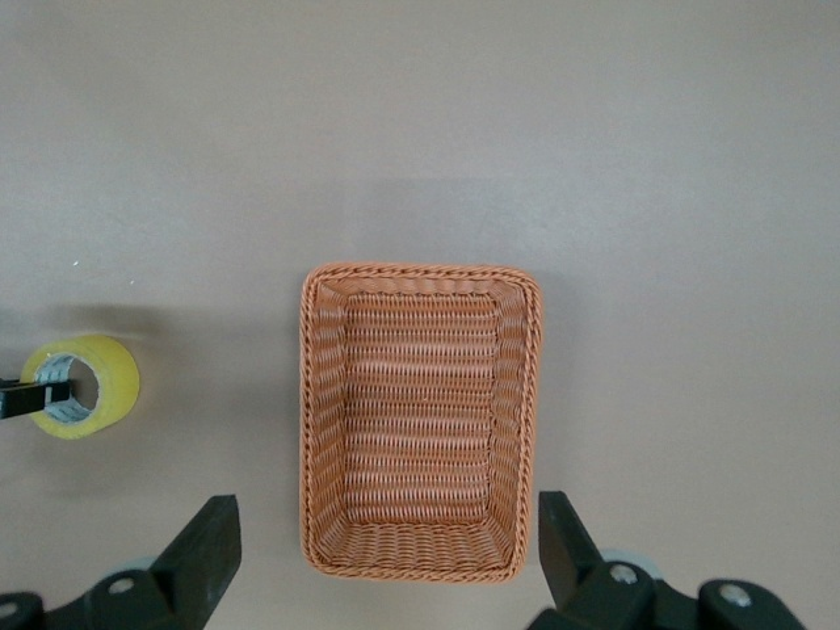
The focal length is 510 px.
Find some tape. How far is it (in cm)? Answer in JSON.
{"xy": [66, 419], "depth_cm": 57.6}
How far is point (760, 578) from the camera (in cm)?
59.0
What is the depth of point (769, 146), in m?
0.53
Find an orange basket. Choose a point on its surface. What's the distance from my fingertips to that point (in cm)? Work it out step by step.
Where the fingertips would meet: at (389, 502), depth ≈ 16.4 cm
Orange basket: at (421, 353), depth ≈ 57.3 cm
Ahead = object depth - fingertip depth = 57.3 - 16.4 = 40.9 cm
Right of the fingertips ≈ 0.9 cm
Down from the fingertips ≈ -1.9 cm
Total distance = sqrt(ahead^2 + right^2 + down^2) = sqrt(40.9^2 + 0.9^2 + (-1.9)^2) = 41.0 cm
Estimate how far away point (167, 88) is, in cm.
55.7
